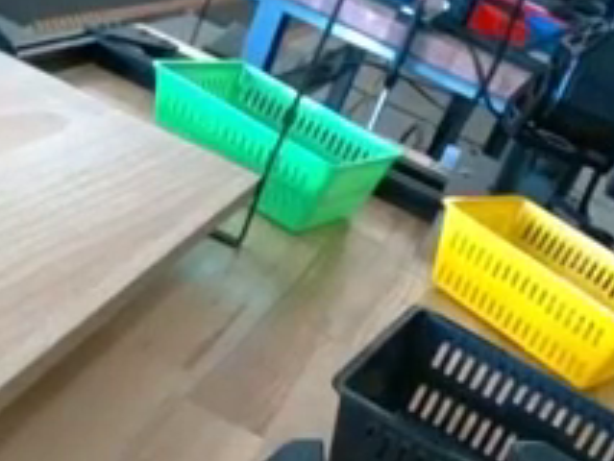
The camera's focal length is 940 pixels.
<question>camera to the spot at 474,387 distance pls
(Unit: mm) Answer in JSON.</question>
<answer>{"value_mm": 454}</answer>
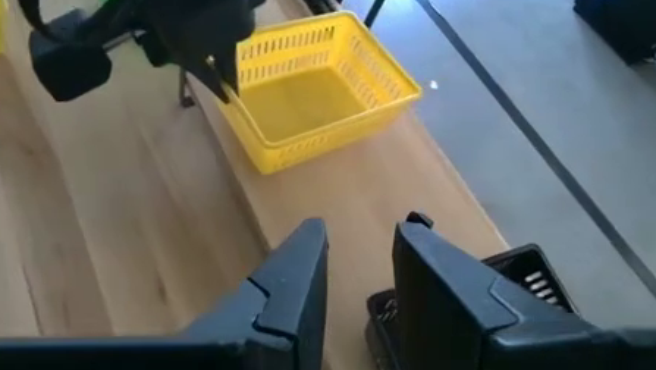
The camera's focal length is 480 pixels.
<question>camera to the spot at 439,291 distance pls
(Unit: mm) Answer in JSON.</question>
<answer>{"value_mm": 79}</answer>
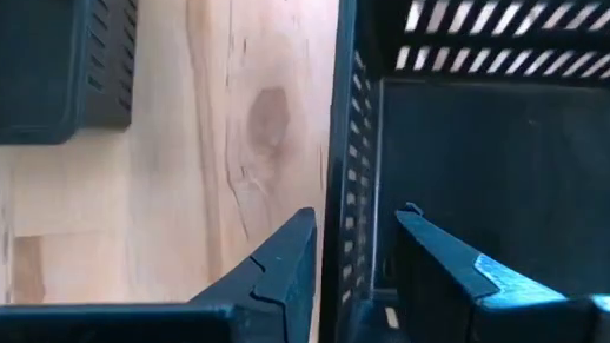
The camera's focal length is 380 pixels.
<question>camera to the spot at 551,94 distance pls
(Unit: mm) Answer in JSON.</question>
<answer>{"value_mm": 139}</answer>
